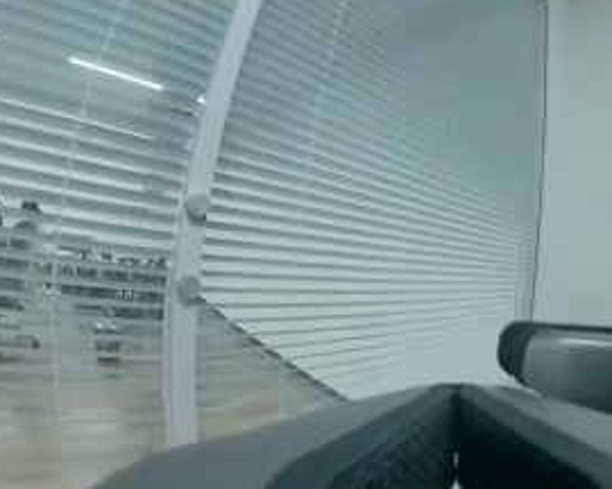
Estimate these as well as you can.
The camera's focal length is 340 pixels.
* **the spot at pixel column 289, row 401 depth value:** 47.3 cm
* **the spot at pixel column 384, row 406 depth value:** 9.2 cm
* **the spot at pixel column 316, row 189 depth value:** 48.8 cm
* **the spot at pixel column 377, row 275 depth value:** 54.2 cm
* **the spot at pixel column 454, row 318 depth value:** 63.8 cm
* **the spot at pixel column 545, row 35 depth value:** 78.0 cm
